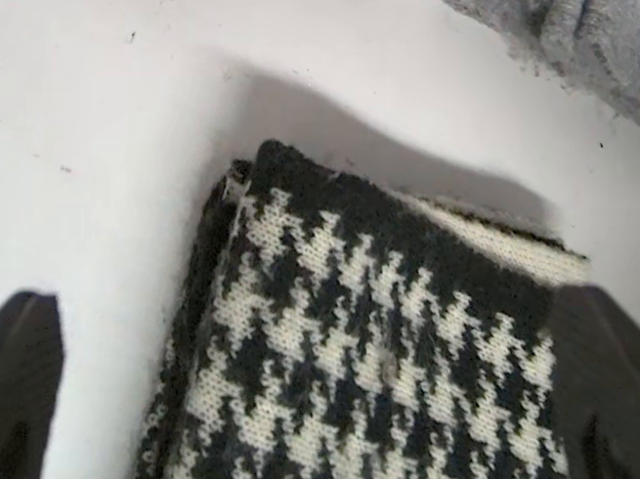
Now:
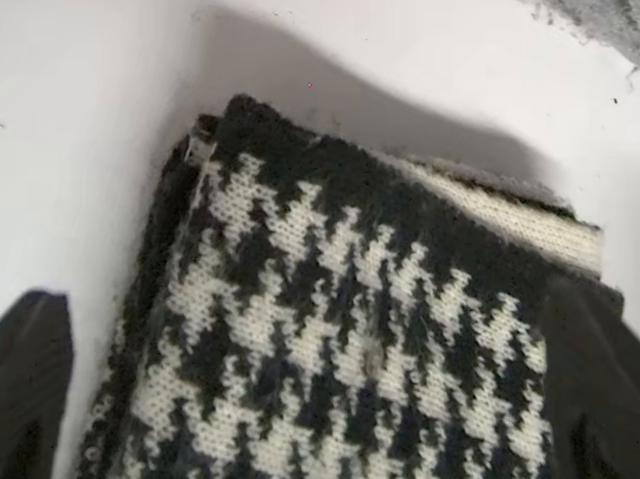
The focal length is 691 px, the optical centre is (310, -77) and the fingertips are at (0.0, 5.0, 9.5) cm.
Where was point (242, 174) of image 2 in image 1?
[273, 205]
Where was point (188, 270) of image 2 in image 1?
[230, 288]
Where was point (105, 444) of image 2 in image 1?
[162, 443]
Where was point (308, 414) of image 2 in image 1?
[333, 413]
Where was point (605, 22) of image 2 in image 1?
[585, 72]
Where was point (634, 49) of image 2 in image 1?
[613, 97]
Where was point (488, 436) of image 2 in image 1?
[491, 440]
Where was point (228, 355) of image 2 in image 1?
[266, 359]
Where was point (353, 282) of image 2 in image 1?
[369, 301]
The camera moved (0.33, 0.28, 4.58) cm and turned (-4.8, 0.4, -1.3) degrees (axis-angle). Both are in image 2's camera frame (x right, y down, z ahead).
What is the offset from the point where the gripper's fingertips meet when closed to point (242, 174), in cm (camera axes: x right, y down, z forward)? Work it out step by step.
Same point in image 1: (273, 205)
Lens distortion: small, but non-square pixels can throw off triangulation
Estimated depth ≈ 20.5 cm
Right of the camera ≈ -2.0 cm
Down from the camera ≈ 7.0 cm
From the fingertips = (right, down, depth) − fingertips = (-2.0, 7.0, 20.5) − (0.0, 5.0, 9.5) = (-2.0, 2.0, 11.0) cm
Between the fingers? no
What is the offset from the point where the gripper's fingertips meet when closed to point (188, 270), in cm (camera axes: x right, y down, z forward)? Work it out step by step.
Same point in image 1: (230, 288)
Lens distortion: small, but non-square pixels can throw off triangulation
Estimated depth ≈ 19.4 cm
Right of the camera ≈ -3.4 cm
Down from the camera ≈ 9.1 cm
From the fingertips = (right, down, depth) − fingertips = (-3.4, 9.1, 19.4) − (0.0, 5.0, 9.5) = (-3.4, 4.1, 9.9) cm
Between the fingers? no
